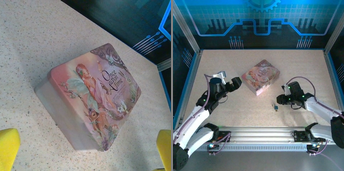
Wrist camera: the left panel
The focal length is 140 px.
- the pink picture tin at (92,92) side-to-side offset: 9 millimeters right.
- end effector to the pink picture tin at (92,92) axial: 177 millimeters.
